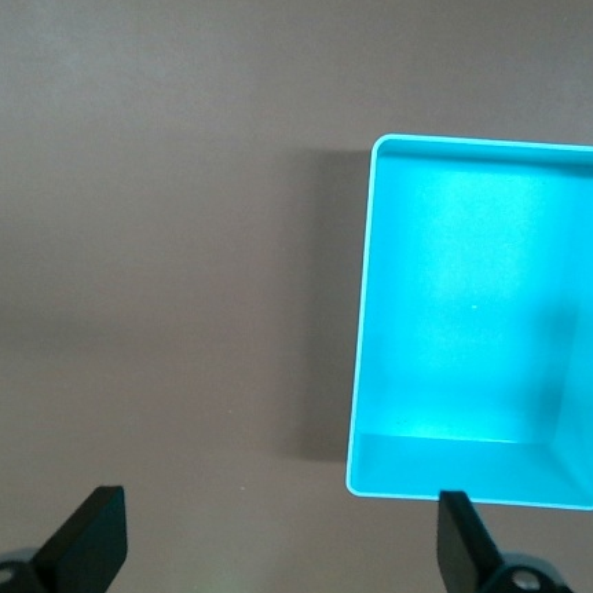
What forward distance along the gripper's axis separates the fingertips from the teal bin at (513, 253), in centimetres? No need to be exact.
37 centimetres or so.
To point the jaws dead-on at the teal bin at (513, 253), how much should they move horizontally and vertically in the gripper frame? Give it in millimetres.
It's 205 millimetres to the right and 70 millimetres up in the gripper's frame.
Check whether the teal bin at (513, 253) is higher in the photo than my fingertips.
Yes.
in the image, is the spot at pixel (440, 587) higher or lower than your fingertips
The spot at pixel (440, 587) is lower in the image.
